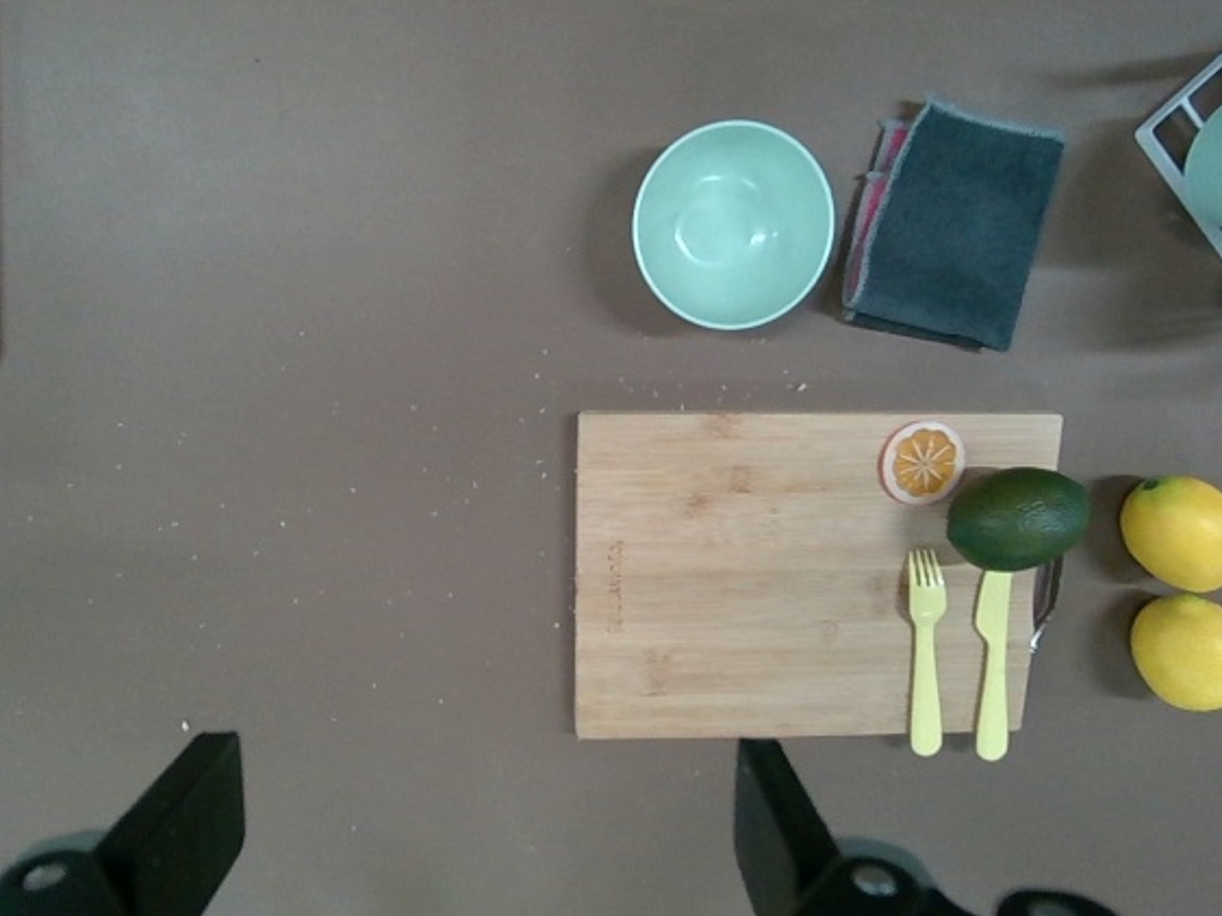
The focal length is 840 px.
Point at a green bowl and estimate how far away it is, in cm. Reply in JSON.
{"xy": [732, 209], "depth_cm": 52.7}
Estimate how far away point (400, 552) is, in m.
0.585
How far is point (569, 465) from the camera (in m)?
0.574
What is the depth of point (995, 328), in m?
0.542
